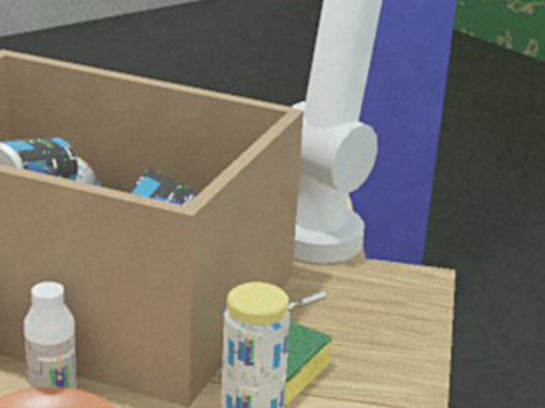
Of the bottle @ (50,339) and the spot at pixel (164,185), the camera is closer to the bottle @ (50,339).
Looking at the spot at pixel (183,201) and the spot at pixel (77,189), the camera sits closer to the spot at pixel (77,189).
The spot at pixel (120,227) appears at a camera distance of 109 cm.
The image puts the spot at pixel (41,285) at a depth of 113 cm.
The spot at pixel (215,273) sits 114 cm from the camera.
The distance from the camera to the spot at pixel (45,398) is 114 cm.
The distance of the spot at pixel (215,273) from the bottle @ (50,339) is about 17 cm.
